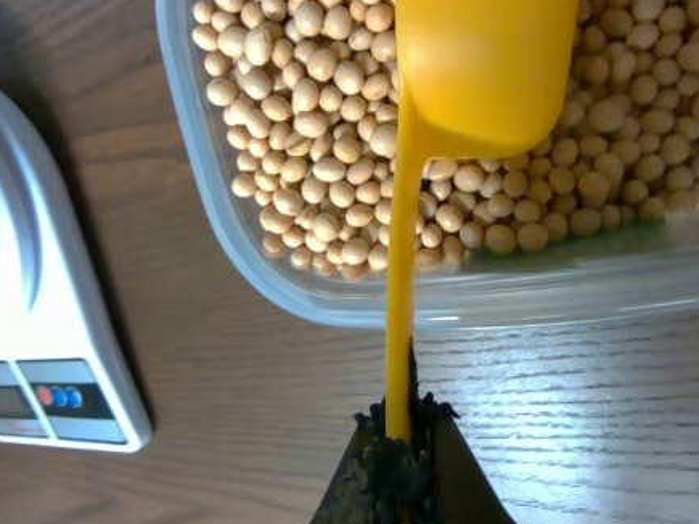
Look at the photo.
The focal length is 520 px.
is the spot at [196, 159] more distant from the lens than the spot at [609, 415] no
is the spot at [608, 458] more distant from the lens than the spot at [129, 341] no
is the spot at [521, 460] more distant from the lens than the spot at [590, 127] yes
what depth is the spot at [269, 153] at The camera is 13.4 cm from the spot at [269, 153].
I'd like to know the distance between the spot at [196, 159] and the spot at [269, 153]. Roughly 2.0 cm in a straight line.
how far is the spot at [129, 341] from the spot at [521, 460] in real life 21.2 cm or so.
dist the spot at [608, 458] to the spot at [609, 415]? Around 1.8 cm.
